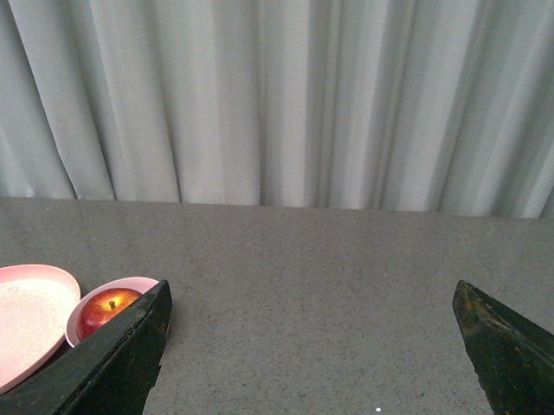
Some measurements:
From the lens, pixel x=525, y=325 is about 7.8 cm away.
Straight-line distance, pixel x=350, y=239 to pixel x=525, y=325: 56.3 cm.
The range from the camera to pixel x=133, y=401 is 7.9 cm.
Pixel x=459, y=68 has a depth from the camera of 58.8 cm.
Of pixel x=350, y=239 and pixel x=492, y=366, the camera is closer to pixel x=492, y=366.
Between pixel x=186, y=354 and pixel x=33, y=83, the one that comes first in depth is pixel x=186, y=354.
